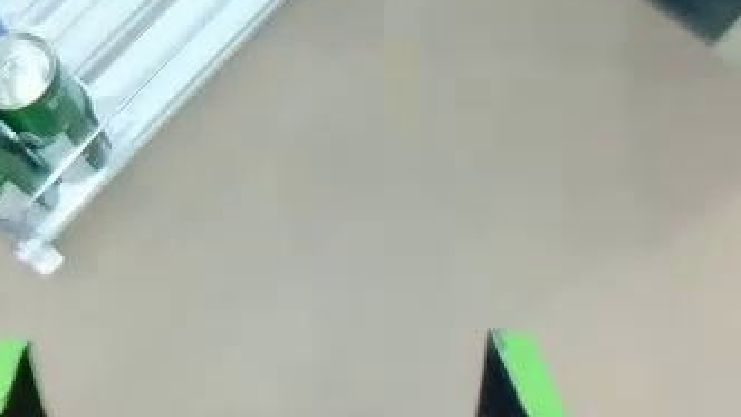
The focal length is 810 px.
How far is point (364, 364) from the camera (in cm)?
51.5
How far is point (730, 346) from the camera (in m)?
0.489
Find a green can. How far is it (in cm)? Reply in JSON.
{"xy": [21, 79], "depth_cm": 46.4}
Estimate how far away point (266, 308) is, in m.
0.537
